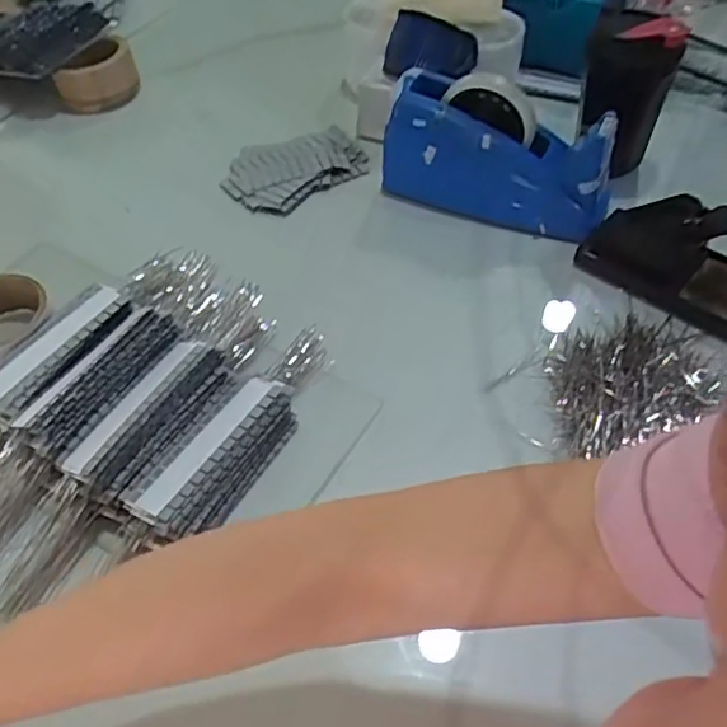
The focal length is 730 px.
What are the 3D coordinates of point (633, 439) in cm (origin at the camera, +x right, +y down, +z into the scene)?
(20.2, 5.7, 54.9)

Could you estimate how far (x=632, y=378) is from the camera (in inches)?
22.66

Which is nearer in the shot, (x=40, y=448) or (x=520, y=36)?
(x=40, y=448)

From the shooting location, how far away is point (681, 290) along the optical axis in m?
0.64

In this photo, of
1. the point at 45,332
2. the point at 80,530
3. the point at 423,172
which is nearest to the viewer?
the point at 80,530

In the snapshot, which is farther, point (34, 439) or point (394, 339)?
point (394, 339)

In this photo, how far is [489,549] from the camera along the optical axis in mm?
301

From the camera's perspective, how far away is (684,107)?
0.82 metres

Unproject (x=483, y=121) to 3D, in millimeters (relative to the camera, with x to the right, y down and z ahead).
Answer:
(110, -222, 674)

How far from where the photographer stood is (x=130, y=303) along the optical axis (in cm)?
60.9

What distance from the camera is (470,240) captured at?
70.0cm

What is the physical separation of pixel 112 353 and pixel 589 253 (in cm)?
42.5

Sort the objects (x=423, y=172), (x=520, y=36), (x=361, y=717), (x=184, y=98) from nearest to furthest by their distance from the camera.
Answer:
(x=361, y=717) < (x=423, y=172) < (x=520, y=36) < (x=184, y=98)

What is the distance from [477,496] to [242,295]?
0.35 metres

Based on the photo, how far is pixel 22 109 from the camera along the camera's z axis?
2.852 feet

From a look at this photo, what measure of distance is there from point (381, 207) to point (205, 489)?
358 mm

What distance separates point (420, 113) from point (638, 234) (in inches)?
8.96

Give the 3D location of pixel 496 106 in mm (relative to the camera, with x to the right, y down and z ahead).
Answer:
(119, -230, 657)

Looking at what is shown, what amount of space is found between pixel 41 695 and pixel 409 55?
0.67m

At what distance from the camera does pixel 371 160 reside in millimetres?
788

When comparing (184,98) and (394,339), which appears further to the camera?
(184,98)

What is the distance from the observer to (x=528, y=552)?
296 millimetres

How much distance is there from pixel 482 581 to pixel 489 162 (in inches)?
19.51
